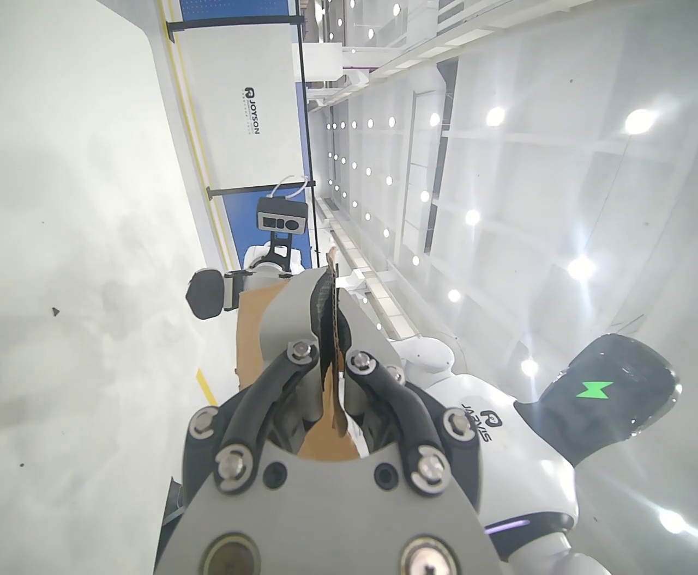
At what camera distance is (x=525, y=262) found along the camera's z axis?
4039mm

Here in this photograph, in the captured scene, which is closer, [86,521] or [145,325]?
[86,521]

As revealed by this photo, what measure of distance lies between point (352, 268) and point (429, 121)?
12.970ft

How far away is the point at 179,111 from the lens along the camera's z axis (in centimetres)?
224.5

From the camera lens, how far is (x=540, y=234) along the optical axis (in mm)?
3778

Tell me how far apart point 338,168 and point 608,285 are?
7.038m

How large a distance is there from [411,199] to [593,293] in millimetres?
3947

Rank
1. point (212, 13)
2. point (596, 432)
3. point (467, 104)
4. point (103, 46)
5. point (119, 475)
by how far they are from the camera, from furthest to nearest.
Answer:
point (467, 104) → point (212, 13) → point (596, 432) → point (103, 46) → point (119, 475)

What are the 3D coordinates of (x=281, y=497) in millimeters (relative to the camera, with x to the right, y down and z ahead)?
(-11, 43, 53)

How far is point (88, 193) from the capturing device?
0.270 m

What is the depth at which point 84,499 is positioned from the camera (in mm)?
203

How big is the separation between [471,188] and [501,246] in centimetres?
121.0

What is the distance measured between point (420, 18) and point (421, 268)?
4.576 meters

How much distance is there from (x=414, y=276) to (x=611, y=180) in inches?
153.67

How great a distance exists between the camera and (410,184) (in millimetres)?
6018

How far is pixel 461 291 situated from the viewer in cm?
516.4

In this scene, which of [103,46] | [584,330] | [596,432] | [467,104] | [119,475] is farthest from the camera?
[467,104]

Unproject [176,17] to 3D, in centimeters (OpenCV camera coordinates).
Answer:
(-136.1, -239.2, 202.7)

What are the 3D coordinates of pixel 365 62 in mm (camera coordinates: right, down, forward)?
(640, -4581, 4968)

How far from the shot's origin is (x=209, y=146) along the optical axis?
2651 millimetres

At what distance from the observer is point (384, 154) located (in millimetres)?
6595

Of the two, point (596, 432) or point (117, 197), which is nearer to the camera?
point (117, 197)

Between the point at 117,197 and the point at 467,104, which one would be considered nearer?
the point at 117,197
